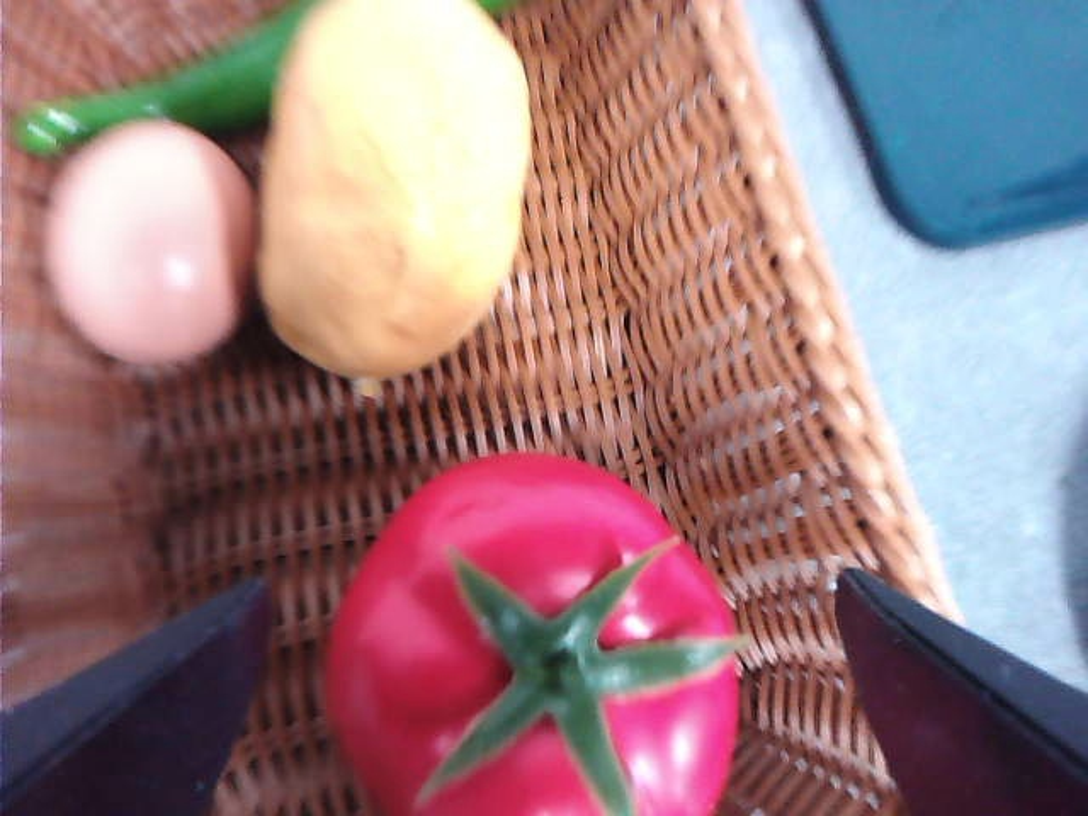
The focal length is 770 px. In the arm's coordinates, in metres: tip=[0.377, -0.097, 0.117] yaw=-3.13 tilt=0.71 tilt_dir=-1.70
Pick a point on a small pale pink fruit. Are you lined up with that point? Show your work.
Small pale pink fruit: pixel (152, 238)
Where the gripper would land if lowered vertically: (558, 598)
Gap right in the image ≈ -0.086 m
Gap up in the image ≈ 0.080 m
Image right, in the arm's axes = (cos(yaw), sin(yaw)) = (cos(-3.13), sin(-3.13)) = (-1.000, -0.012)
Image up, in the arm's axes = (-sin(yaw), cos(yaw)) = (0.012, -1.000)
Move = gap right × image right + gap up × image up = -0.086 × (-1.000, -0.012) + 0.080 × (0.012, -1.000) = (0.087, -0.079) m
New position = tip + move = (0.377, -0.097) + (0.087, -0.079) = (0.464, -0.176) m
Distance to move = √(0.087² + (-0.079)²) = 0.118 m
Lined up (within 0.02 m)? 0.118 ≥ 0.02, so no
